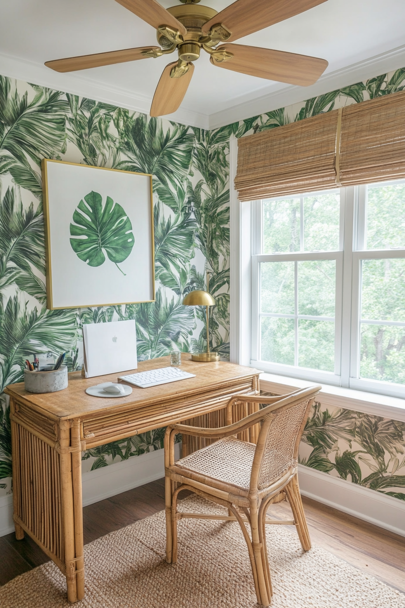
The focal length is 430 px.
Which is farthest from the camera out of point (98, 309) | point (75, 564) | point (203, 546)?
point (98, 309)

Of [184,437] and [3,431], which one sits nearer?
[3,431]

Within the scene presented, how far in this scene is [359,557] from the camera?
2.03m

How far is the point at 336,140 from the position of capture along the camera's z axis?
2379mm

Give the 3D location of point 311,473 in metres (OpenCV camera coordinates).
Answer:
(0.65, 1.01, 2.58)

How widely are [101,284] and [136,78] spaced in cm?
119

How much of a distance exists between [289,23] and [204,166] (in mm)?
1357

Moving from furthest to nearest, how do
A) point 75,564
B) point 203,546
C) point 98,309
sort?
point 98,309 > point 203,546 > point 75,564

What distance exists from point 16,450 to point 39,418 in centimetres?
44

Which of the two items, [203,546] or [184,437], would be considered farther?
[184,437]

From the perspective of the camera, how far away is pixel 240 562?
2010mm

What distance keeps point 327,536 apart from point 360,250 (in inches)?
60.3

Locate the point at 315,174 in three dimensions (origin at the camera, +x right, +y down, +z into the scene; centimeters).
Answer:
(65, -74, 246)

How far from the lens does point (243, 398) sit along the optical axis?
2.23 meters

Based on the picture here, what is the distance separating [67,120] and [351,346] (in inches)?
81.1

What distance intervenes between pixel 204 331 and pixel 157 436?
82 centimetres

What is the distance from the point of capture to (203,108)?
115 inches

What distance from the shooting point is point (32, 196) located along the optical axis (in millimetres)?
2299

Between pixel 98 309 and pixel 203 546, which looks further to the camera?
pixel 98 309

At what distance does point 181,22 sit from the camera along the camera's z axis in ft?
5.33

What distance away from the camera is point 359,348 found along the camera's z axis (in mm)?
2461

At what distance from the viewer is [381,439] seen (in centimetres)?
226

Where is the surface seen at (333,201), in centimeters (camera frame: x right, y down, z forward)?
(78, -61, 257)
